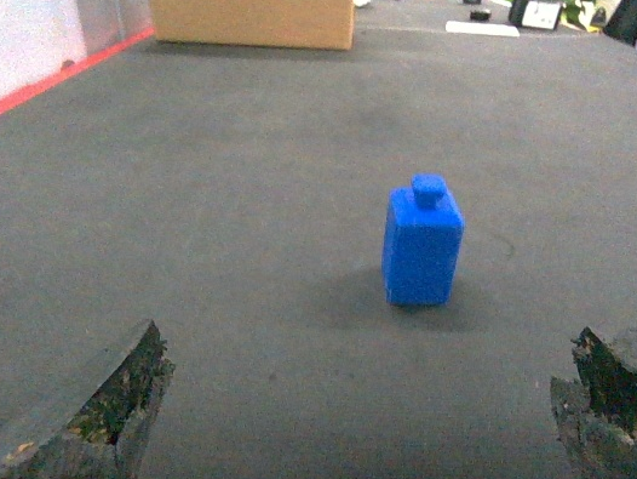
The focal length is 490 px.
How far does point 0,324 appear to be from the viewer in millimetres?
340

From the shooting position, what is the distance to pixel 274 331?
33.7cm

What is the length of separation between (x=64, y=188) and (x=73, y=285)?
17.9 cm

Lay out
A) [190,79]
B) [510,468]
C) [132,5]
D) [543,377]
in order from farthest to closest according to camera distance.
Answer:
[132,5]
[190,79]
[543,377]
[510,468]

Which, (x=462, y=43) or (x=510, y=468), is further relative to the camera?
(x=462, y=43)

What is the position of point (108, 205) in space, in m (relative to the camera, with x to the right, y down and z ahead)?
(-0.204, -0.033, 0.480)

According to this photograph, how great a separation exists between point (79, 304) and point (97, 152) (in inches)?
11.66

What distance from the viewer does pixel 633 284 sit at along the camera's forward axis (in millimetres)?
385

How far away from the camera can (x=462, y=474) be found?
26.4cm

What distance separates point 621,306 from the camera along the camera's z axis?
363mm

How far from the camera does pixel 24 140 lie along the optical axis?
62.3 cm

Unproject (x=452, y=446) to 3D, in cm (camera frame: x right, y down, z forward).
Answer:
(7.5, 11.6, 27.4)

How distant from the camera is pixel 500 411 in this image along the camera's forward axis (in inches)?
11.34

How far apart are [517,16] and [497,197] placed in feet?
4.296

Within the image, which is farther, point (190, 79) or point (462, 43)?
point (462, 43)

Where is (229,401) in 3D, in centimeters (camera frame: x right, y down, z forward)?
(-5.2, 9.6, 29.1)

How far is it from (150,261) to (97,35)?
0.869 meters

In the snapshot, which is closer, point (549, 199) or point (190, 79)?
point (549, 199)

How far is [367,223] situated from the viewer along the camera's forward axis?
45.7cm

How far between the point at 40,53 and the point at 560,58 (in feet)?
3.610

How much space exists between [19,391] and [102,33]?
1.005 meters

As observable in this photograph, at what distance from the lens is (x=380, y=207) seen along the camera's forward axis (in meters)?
0.484

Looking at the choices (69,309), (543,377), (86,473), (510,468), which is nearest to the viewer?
(86,473)
